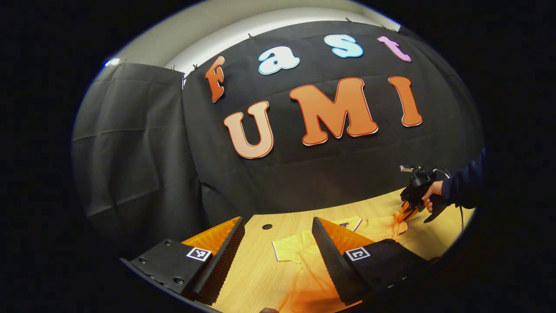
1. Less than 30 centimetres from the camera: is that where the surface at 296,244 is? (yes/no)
no
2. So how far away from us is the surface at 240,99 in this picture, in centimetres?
approximately 71.1 centimetres
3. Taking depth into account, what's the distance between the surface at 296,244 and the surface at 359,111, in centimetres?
approximately 72.6 centimetres
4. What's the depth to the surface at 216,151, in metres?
approximately 0.837 metres
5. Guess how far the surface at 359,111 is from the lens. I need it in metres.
approximately 0.549 metres
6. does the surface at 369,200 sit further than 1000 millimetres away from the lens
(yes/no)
no
